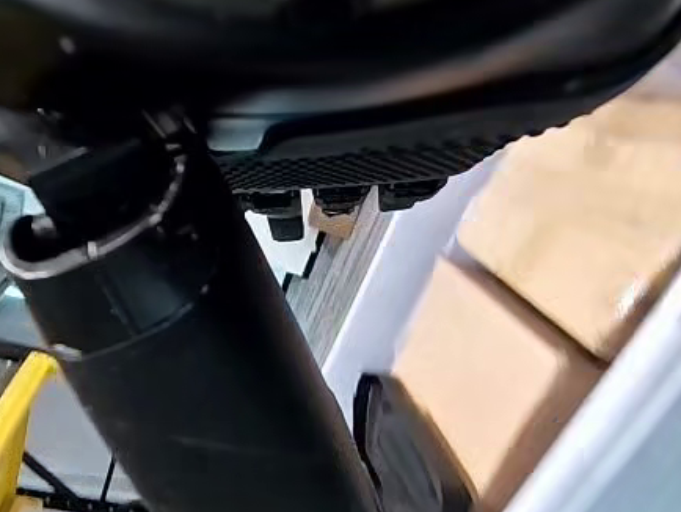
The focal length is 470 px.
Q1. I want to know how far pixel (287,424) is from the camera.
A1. 0.065 meters

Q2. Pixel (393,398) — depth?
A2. 0.587 meters

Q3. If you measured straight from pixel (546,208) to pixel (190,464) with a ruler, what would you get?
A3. 0.489 meters

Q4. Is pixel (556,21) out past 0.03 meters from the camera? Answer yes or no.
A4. Yes

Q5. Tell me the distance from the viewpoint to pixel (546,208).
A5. 0.493 meters

